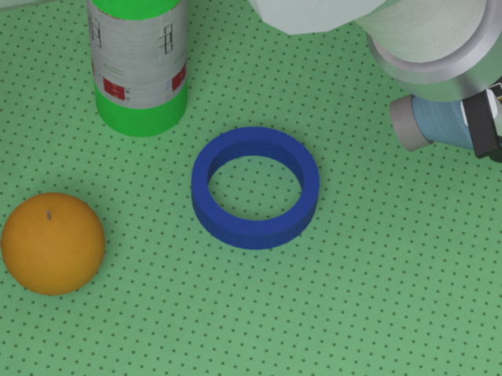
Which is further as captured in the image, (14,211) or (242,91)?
(242,91)

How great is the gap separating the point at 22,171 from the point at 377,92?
0.301 metres

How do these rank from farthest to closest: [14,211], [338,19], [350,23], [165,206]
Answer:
[350,23] > [165,206] > [14,211] > [338,19]

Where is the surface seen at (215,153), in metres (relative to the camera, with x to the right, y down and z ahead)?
(-0.028, -0.027, 1.139)

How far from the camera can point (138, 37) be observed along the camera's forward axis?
1.064 meters

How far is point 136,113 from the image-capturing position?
1.145m

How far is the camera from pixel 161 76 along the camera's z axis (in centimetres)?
111.2

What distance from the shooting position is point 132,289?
109.8 centimetres

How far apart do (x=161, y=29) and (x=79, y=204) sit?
14.3 centimetres

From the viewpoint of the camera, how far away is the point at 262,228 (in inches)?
43.44

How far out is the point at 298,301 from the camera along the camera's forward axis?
43.22 inches

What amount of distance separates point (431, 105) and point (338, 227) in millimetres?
375

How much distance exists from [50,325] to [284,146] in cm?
23.2

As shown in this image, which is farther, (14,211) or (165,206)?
(165,206)

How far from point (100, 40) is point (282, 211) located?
0.649 feet

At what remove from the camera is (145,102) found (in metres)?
1.133

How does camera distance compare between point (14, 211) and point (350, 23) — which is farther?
point (350, 23)

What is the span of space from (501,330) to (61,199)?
1.130 ft

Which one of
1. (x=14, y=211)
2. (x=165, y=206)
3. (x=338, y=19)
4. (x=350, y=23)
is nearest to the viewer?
(x=338, y=19)

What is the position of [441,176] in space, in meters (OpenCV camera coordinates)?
(0.153, -0.009, 1.163)

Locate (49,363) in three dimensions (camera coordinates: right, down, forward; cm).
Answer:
(-14.8, 12.9, 106.3)

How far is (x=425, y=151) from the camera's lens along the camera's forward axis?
3.858ft

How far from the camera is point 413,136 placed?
0.782 meters
